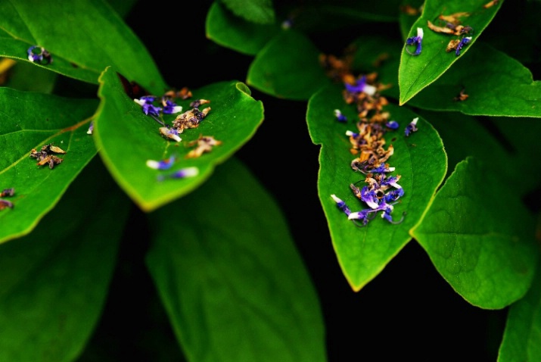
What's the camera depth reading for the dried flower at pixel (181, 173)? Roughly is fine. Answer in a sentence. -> The distance between the lens and the dried flower at pixel (181, 173) is 30 centimetres.
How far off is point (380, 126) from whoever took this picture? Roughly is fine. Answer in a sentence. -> Seen from the camera, point (380, 126) lies at a depth of 41 centimetres.
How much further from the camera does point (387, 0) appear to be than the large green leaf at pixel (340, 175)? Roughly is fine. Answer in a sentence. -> From the camera, point (387, 0) is more distant than the large green leaf at pixel (340, 175) by 12 centimetres.
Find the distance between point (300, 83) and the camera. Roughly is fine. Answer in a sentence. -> The camera is separated from point (300, 83) by 45 centimetres.
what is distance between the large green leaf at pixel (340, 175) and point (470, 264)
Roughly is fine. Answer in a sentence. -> The real-world distance between the large green leaf at pixel (340, 175) and point (470, 264) is approximately 8 centimetres.
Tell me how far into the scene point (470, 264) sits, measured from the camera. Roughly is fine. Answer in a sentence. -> Measured from the camera, point (470, 264) is 37 centimetres away.
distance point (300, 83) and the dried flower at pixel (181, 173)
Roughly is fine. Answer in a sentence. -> distance from point (300, 83) to the dried flower at pixel (181, 173) is roughly 17 centimetres
